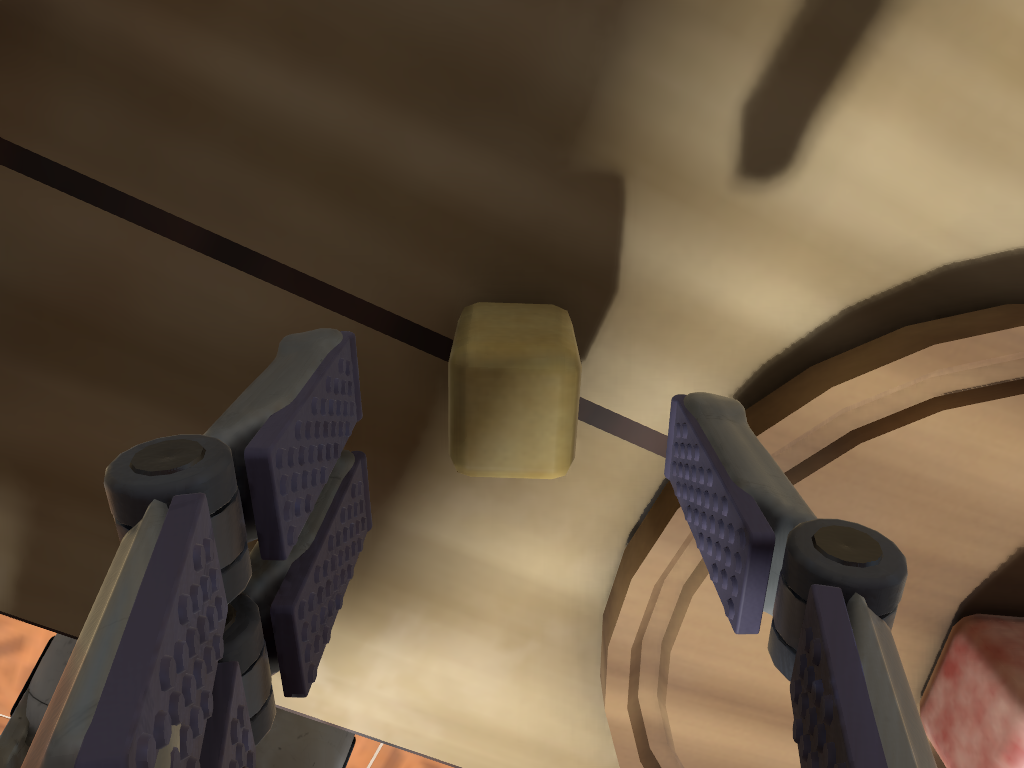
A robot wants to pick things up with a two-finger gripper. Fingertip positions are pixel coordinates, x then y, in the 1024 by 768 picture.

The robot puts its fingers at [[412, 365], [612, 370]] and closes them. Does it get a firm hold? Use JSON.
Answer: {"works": true}

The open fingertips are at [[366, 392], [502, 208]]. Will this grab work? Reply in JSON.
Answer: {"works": false, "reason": "slips"}

